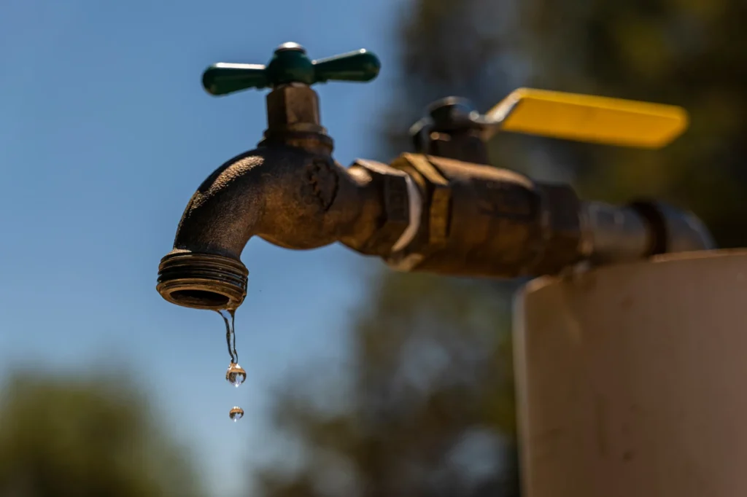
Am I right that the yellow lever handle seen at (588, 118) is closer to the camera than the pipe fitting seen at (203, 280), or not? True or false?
False
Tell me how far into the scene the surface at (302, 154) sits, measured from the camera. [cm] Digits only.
44.1
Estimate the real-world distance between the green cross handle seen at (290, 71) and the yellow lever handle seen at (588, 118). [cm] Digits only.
14.1
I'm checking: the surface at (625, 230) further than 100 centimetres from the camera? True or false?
False
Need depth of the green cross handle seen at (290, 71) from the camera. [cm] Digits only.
44.8
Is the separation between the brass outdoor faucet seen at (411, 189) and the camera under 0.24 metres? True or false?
False
